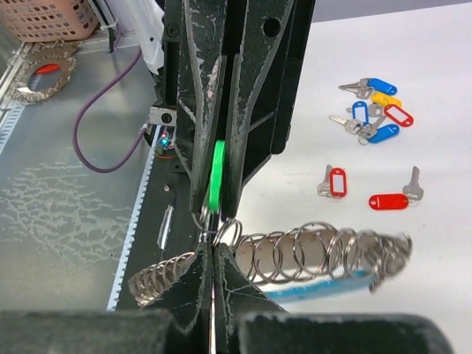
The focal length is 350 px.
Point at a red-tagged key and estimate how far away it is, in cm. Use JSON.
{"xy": [396, 200], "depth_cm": 44.9}
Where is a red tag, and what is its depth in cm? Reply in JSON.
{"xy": [337, 178], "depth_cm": 48.7}
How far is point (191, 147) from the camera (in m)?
0.178
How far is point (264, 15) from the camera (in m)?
0.139
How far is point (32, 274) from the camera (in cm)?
52.8
